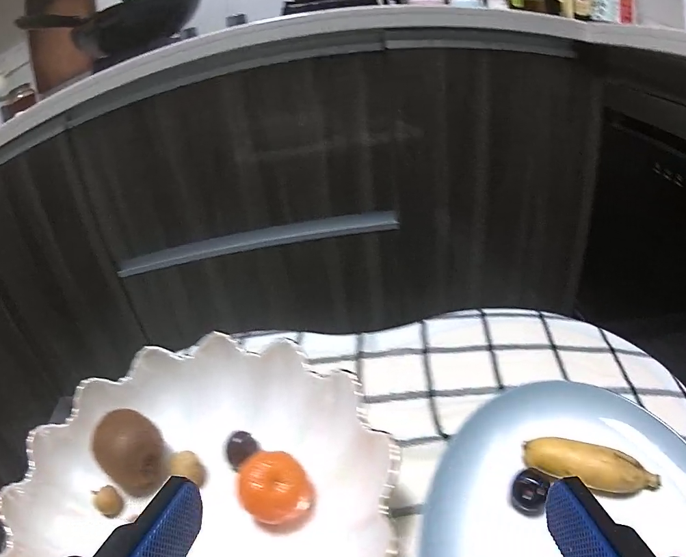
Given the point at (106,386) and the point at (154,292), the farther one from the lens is the point at (154,292).
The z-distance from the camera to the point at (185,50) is 60.2 centimetres.
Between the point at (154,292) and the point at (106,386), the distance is 59.3 centimetres.
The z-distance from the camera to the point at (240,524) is 24.5 centimetres.
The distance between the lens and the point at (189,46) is 59.8 centimetres.
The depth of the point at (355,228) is 81.0 centimetres.
